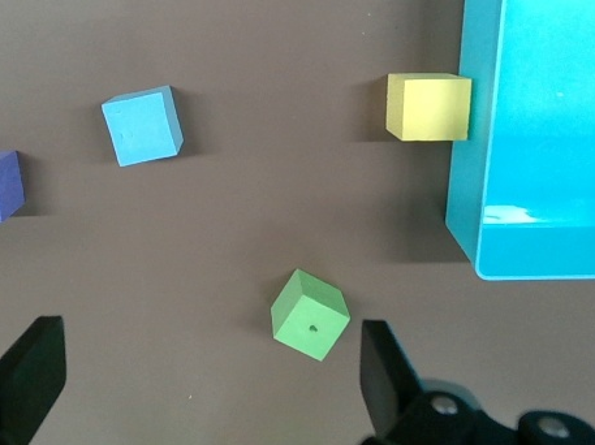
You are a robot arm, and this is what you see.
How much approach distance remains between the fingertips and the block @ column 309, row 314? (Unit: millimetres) Something like 350 mm.
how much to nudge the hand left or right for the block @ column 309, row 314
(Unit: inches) 3.0 in to the right.
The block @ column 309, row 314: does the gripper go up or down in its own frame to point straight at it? Shift down.
